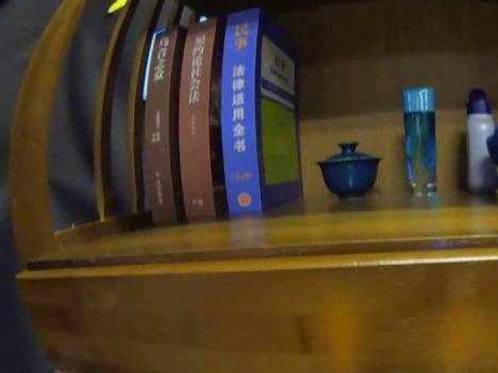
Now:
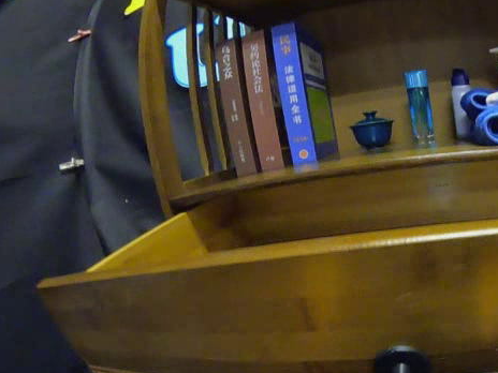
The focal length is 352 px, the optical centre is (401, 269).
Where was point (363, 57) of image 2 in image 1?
[349, 70]
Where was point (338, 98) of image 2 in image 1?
[310, 122]
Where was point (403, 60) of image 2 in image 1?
[402, 76]
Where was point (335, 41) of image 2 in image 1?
[317, 46]
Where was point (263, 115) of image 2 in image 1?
[194, 136]
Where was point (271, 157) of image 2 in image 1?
[198, 199]
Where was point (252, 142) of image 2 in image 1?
[175, 174]
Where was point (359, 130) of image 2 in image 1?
[330, 168]
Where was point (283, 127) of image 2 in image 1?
[220, 155]
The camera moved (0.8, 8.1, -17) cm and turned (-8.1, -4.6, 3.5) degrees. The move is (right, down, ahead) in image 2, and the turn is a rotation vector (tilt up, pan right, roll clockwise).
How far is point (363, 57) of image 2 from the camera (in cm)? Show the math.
Same point in image 1: (349, 70)
Lens distortion: too large to triangulate
Depth by eye: about 54.3 cm
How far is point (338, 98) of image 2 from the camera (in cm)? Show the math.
Same point in image 1: (310, 122)
Lens distortion: too large to triangulate
Depth by eye: about 58.3 cm
